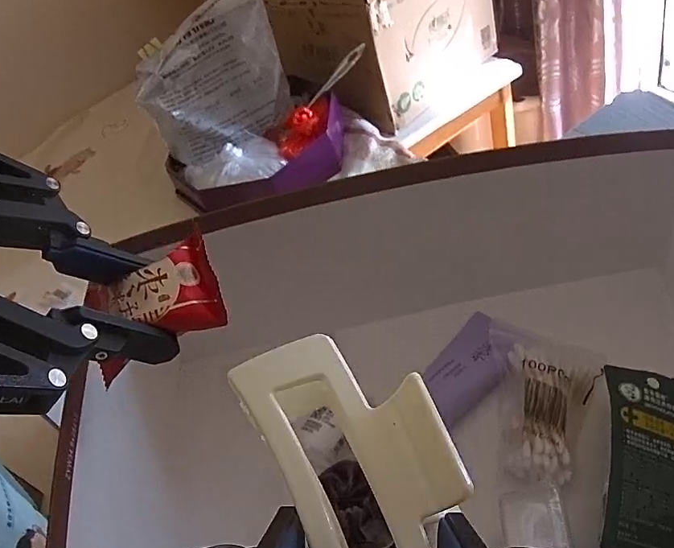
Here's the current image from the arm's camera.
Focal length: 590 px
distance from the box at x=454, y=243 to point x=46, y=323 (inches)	9.1
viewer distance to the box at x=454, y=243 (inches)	13.7
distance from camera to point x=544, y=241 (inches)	13.8
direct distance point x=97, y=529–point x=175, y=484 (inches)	4.0
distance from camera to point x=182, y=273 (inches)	9.9
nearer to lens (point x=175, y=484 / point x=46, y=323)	point x=46, y=323
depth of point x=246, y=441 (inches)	13.9
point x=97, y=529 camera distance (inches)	9.6
